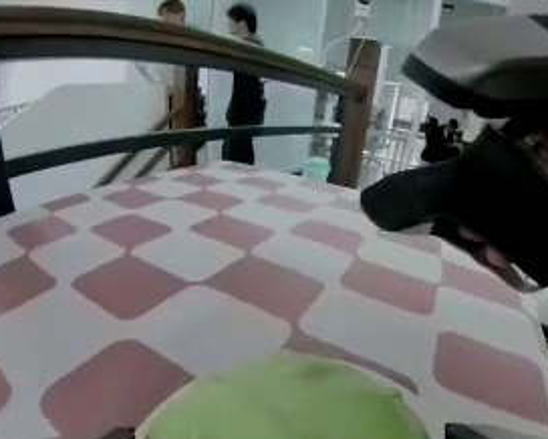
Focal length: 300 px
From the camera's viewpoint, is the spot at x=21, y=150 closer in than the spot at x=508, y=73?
No
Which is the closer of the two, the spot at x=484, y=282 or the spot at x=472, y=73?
spot at x=472, y=73
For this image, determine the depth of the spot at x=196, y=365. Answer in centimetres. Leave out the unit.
15.2
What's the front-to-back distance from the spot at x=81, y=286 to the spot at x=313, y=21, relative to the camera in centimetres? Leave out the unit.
325.2
